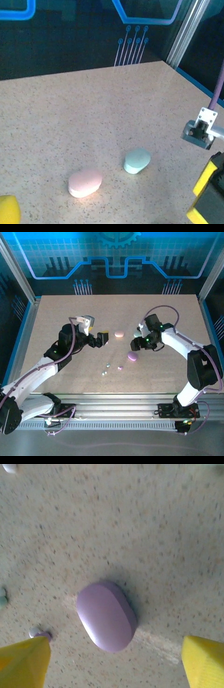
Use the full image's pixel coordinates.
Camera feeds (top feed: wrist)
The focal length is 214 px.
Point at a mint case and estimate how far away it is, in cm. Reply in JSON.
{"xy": [137, 160], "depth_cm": 41.3}
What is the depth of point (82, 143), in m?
0.440
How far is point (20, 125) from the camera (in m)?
0.430
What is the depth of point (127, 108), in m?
0.563
